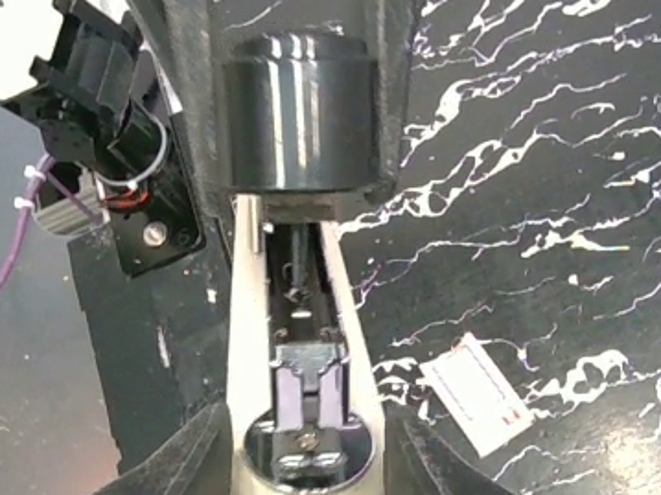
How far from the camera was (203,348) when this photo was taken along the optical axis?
515 mm

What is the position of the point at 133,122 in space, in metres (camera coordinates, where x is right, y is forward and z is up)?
(-0.143, 0.531, 0.090)

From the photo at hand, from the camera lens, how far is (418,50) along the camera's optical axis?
560mm

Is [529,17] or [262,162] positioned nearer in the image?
[262,162]

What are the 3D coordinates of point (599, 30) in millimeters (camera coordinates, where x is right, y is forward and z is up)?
(188, 525, 150)

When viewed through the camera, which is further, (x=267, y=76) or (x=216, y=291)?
(x=216, y=291)

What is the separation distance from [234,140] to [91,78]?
1.244 ft

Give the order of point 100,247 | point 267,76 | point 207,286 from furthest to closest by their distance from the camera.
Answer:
point 100,247 > point 207,286 > point 267,76

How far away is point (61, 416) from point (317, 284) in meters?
0.446

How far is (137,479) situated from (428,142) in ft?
1.489

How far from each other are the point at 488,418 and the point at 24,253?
0.398 metres

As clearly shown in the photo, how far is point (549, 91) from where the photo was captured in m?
0.517

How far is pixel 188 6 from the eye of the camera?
134mm

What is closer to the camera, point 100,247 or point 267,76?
point 267,76

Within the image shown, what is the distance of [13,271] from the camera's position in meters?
0.590

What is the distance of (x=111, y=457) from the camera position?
19.71 inches

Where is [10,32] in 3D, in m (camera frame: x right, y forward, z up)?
(-0.187, 0.431, 0.125)

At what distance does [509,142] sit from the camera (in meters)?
0.511

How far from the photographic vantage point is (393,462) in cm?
12.4

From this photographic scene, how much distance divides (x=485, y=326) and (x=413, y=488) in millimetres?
373

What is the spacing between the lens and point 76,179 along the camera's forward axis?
592mm

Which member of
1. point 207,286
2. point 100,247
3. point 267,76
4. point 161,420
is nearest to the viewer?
point 267,76

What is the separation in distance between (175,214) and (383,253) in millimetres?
167
